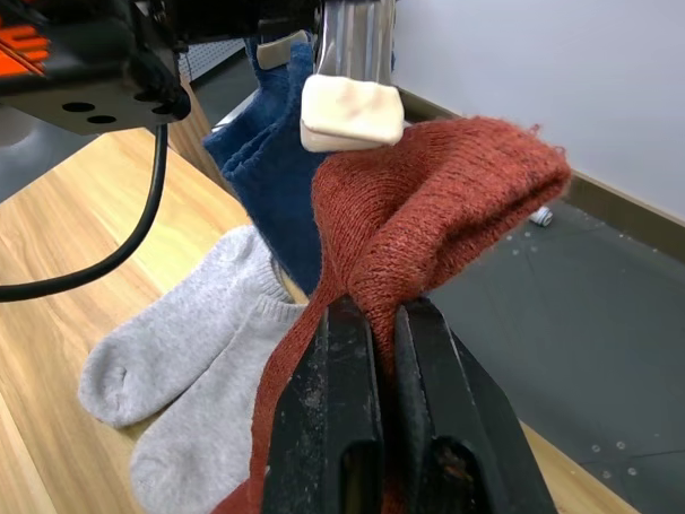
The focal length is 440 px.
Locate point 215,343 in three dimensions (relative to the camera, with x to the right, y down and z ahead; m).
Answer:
(-0.093, 0.063, 0.320)

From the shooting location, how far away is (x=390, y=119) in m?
0.107

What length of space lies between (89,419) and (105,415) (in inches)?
1.22

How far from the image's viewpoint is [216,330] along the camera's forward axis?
1.069 feet

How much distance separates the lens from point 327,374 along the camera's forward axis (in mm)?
68

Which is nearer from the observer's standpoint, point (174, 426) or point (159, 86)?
point (159, 86)

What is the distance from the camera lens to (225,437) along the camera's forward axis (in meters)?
0.284

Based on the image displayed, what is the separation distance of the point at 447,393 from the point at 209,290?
30.5 centimetres

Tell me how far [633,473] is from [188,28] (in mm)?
989

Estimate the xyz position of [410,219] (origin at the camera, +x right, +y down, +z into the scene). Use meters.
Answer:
(0.013, -0.007, 0.088)

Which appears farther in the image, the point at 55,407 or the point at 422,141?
the point at 55,407

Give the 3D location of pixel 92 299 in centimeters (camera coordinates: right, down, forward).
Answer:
(-21.0, 3.6, 36.5)

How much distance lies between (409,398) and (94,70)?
0.104m

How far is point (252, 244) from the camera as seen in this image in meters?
0.360

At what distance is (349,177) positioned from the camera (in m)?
0.107

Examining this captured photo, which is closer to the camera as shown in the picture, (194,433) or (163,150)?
(163,150)

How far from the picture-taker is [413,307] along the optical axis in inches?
3.13

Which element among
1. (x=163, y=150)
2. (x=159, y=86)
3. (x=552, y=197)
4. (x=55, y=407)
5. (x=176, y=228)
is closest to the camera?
(x=552, y=197)

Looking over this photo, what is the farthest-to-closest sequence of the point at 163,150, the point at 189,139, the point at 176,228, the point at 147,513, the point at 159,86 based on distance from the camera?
the point at 189,139
the point at 176,228
the point at 147,513
the point at 163,150
the point at 159,86

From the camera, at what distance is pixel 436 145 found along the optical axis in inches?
4.10

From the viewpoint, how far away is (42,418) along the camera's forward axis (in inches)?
12.36

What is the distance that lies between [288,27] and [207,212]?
296 millimetres

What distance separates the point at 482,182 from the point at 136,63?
89 mm
